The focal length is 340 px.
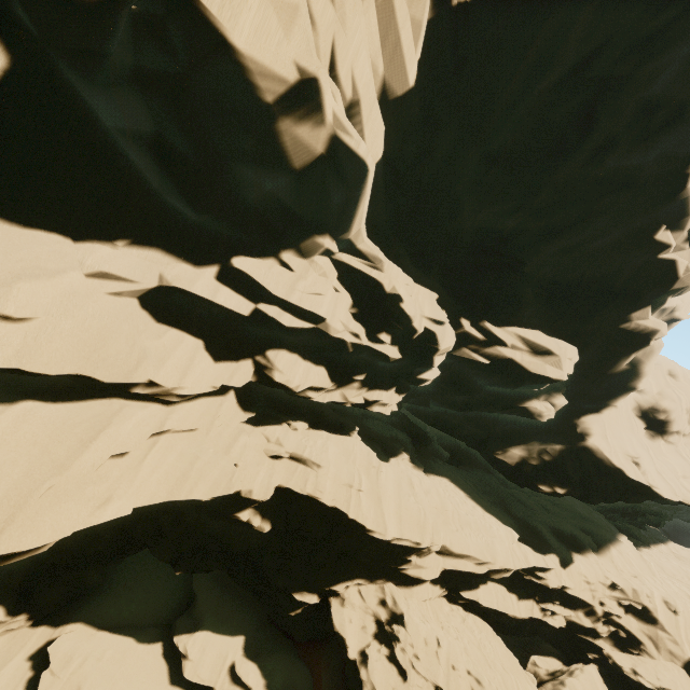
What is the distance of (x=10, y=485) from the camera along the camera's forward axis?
251 inches

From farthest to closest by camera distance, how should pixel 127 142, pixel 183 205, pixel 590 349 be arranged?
1. pixel 590 349
2. pixel 183 205
3. pixel 127 142

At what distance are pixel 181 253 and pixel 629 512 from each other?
4228 centimetres

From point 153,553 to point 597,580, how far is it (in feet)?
76.9

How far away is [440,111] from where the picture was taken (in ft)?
48.8

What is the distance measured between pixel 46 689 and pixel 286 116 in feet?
67.4

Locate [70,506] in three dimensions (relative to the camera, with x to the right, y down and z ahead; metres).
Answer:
(-5.50, 3.23, 6.91)

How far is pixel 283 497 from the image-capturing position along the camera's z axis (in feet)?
44.8

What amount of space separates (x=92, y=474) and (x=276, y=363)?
6088 mm

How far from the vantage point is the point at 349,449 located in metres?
16.6

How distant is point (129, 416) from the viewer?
8.81 meters

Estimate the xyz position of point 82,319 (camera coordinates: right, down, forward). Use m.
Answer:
(-5.82, -0.56, 7.65)

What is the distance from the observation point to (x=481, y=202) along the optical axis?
18328 mm

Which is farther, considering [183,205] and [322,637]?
[322,637]

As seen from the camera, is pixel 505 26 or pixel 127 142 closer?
pixel 127 142

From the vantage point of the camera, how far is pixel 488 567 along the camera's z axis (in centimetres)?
1695

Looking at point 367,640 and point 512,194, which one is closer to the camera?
point 367,640

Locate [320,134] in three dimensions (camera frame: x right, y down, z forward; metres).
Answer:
(-0.57, -4.94, 8.09)

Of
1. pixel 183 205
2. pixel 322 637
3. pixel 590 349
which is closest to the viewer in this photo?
pixel 183 205

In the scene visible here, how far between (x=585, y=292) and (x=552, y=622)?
18298 mm

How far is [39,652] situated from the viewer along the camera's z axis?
13680 millimetres

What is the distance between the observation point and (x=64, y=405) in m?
8.06

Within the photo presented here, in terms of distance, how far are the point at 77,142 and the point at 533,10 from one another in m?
17.0
